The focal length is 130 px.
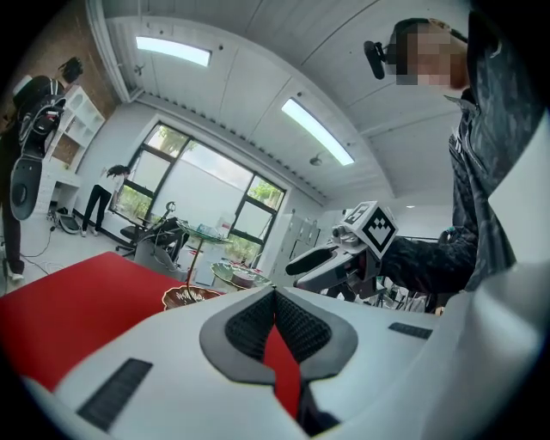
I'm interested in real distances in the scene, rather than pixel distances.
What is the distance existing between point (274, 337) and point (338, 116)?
199.2cm

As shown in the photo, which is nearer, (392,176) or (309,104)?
(309,104)

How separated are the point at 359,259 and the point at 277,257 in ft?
8.10

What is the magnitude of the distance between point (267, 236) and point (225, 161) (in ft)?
6.81

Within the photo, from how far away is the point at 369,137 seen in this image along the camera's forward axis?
140.9 centimetres

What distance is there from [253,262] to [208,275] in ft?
3.85

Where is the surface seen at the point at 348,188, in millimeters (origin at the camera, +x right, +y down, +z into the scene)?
(1745, -783, 2787)

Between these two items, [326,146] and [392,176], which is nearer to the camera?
[326,146]

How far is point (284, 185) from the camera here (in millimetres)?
3242

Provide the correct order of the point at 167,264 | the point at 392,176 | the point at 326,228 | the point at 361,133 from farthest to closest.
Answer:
the point at 326,228 > the point at 392,176 > the point at 361,133 > the point at 167,264

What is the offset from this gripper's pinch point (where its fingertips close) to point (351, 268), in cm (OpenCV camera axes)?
(11.7, 2.3, 7.6)

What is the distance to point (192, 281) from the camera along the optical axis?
188.7cm

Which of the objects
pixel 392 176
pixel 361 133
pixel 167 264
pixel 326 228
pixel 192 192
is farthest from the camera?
pixel 326 228

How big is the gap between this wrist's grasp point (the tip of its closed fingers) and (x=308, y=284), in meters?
0.08

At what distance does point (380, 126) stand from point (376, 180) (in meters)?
1.38

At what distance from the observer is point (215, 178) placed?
2.67 m

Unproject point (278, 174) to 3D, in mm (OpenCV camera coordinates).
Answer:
(80, -1119, 2998)

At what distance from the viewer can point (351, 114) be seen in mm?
1224

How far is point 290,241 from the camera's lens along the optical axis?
269.6 cm

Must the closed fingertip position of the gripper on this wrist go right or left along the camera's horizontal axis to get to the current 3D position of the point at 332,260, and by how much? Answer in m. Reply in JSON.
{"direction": "right", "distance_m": 0.083}

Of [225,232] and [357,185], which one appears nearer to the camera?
[225,232]

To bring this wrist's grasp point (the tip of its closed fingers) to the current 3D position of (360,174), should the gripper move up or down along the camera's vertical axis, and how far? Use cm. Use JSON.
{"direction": "up", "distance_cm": 98.2}

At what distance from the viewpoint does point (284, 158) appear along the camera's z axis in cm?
268.1

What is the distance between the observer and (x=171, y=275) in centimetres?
74.9

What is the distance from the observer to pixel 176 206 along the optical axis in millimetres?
2313

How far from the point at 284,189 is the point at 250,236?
1552mm

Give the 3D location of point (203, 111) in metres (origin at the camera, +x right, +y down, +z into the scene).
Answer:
(-1.388, -2.154, 1.886)
